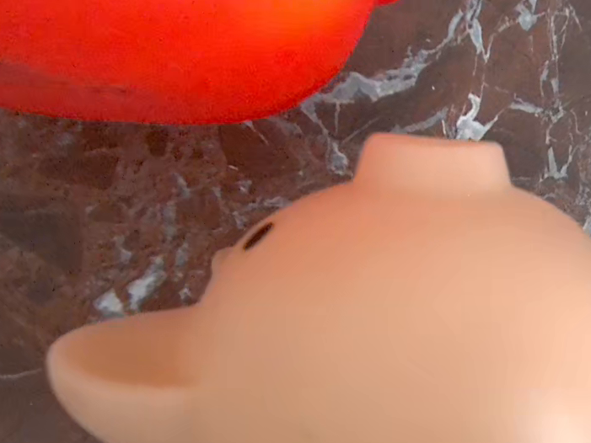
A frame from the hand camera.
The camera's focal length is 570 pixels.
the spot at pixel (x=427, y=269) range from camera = 9 centimetres.
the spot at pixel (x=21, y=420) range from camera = 17 centimetres.
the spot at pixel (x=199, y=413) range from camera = 10 centimetres.
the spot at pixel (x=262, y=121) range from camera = 19 centimetres.
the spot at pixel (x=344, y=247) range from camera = 9 centimetres.
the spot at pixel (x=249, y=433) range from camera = 9 centimetres.
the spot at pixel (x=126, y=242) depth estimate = 18 centimetres.
